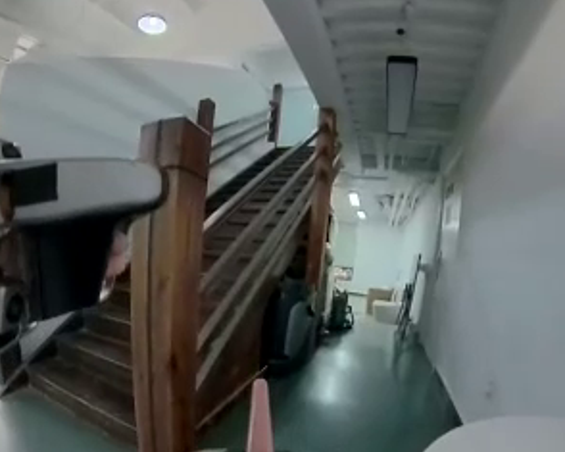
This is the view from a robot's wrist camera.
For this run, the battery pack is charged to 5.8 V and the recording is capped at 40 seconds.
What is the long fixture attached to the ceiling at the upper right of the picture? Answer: It is a long rectangular light fixture.
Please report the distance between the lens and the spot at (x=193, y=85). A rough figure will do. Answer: About 344 cm from the camera.
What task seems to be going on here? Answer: Moving through a hallway beside a staircase
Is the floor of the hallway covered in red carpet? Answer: No, it's a smooth greenish floor.
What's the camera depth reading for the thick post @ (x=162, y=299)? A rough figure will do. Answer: About 79 cm.
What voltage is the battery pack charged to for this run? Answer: The battery pack is charged to 5.8 V.
